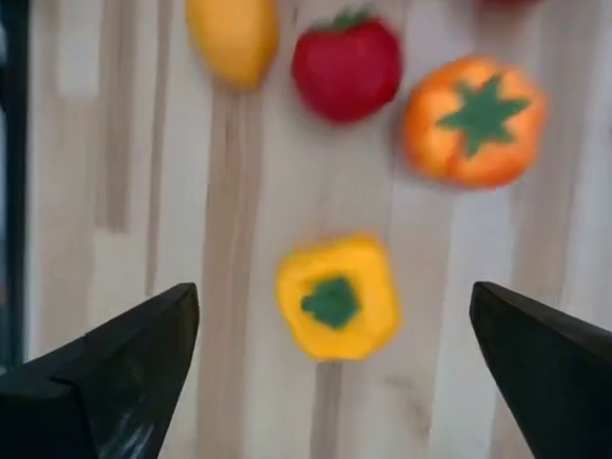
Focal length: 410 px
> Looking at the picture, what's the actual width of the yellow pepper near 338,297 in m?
0.06 m
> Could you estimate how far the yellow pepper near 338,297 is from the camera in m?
0.22 m
